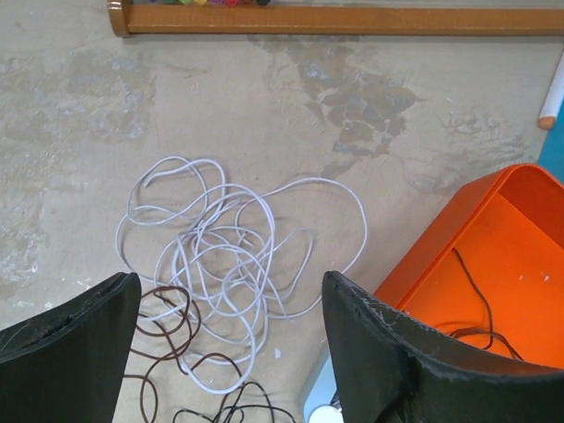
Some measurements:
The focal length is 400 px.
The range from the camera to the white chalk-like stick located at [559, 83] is 37 cm.
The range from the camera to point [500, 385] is 5 cm.
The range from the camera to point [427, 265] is 28 cm.
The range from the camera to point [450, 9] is 35 cm.
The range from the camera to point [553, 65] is 38 cm.
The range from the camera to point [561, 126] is 35 cm.
